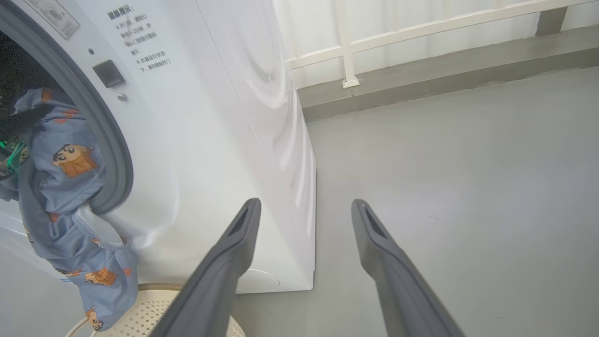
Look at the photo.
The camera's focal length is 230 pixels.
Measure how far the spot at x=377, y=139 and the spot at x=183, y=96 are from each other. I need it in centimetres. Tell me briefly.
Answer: Approximately 74.3 centimeters.
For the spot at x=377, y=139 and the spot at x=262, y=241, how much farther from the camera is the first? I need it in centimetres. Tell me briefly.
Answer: That's about 48.1 centimeters.
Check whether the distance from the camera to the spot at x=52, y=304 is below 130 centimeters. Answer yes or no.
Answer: yes
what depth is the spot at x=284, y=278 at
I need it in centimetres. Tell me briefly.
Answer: It's roughly 43.5 centimeters from the lens.
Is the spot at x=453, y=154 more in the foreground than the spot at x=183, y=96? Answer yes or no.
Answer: no
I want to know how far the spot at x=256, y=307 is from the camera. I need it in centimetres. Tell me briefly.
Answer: I'd say 49.3 centimeters.
